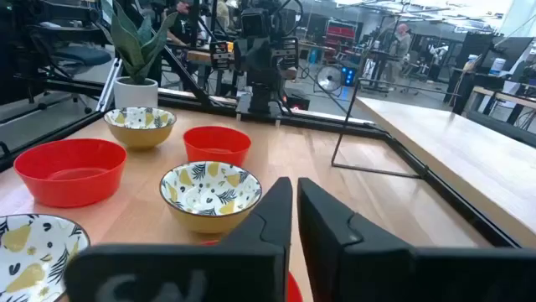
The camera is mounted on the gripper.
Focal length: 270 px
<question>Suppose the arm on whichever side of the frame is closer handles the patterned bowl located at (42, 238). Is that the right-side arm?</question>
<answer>No.</answer>
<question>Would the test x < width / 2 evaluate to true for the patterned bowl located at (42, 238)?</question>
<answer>Yes.</answer>
